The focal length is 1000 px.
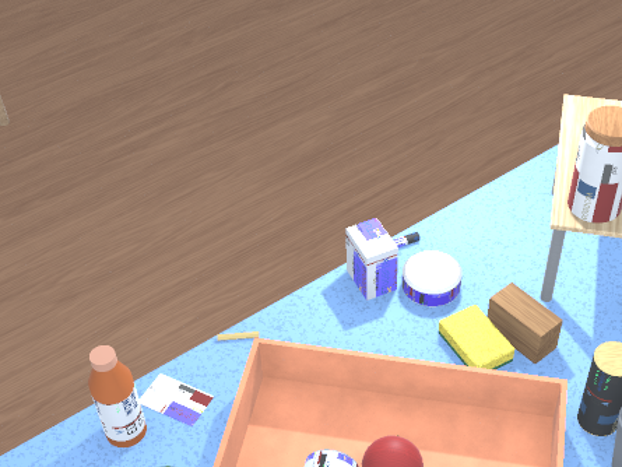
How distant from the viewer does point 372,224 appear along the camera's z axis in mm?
1409

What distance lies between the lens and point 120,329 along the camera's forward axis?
2328 millimetres

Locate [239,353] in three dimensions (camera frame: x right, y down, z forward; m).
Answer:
(-0.098, 0.164, 1.365)

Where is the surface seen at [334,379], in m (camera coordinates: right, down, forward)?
(0.031, 0.192, 1.302)

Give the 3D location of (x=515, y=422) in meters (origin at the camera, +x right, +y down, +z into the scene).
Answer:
(0.262, 0.243, 1.258)

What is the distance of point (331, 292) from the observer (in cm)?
143.7

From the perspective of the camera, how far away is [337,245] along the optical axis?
249.5 centimetres

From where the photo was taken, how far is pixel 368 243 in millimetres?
1381

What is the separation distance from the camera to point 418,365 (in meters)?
1.245

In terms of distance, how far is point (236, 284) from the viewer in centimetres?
241.4

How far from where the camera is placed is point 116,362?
117.9 cm

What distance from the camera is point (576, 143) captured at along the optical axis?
1393mm
